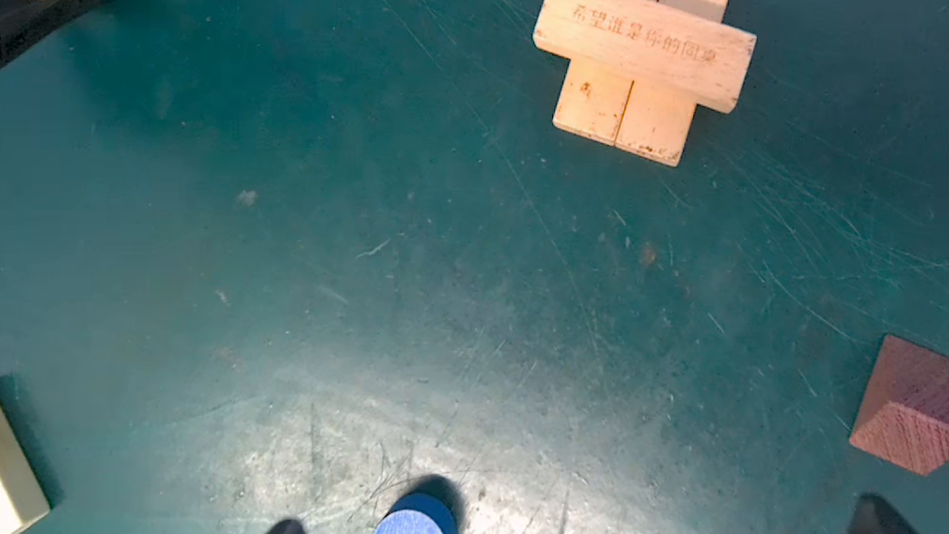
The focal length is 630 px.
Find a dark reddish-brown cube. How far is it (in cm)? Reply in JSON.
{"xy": [915, 418], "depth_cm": 21.4}
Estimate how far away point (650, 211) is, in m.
0.245
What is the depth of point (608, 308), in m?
0.245
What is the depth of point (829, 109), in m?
0.241
